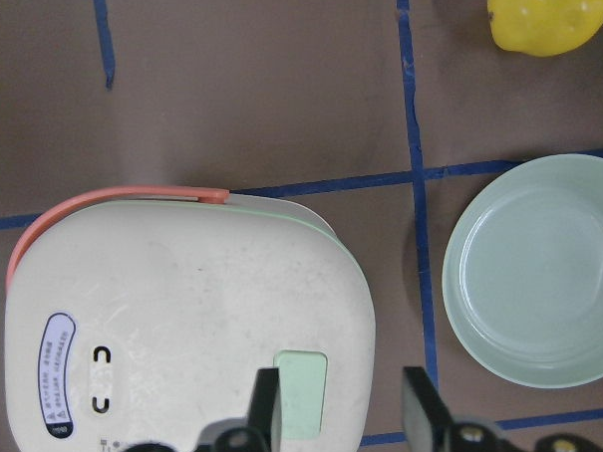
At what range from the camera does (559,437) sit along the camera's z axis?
10.5 centimetres

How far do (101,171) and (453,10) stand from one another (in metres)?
0.320

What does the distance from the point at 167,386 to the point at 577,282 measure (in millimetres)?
349

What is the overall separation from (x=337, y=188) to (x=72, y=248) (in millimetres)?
225

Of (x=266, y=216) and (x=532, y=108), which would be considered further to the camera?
(x=532, y=108)

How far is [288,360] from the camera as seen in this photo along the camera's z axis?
0.220 meters

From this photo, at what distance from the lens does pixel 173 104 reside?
38.2 cm

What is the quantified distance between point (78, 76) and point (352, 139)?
23.1 cm

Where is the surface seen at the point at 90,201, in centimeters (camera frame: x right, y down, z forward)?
(-11.3, -1.3, 24.9)

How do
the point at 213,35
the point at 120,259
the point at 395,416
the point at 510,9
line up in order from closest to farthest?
the point at 120,259 < the point at 510,9 < the point at 213,35 < the point at 395,416

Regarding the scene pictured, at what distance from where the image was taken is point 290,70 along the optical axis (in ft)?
1.239

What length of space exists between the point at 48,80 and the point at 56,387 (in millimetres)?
269

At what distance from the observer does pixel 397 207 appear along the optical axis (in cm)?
39.4

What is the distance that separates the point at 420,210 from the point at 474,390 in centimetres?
17.5

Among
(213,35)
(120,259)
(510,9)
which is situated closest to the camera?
(120,259)

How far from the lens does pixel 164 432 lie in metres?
0.223

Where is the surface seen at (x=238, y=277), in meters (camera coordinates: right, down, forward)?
(-0.029, 0.024, 0.216)

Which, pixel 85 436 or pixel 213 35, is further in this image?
pixel 213 35

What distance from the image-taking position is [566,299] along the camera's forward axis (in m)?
0.395

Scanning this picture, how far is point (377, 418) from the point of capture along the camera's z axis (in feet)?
1.384

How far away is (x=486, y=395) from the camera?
41.8 cm

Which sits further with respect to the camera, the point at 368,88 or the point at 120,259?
the point at 368,88

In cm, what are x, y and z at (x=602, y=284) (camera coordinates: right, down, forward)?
(26.1, 5.1, 39.3)
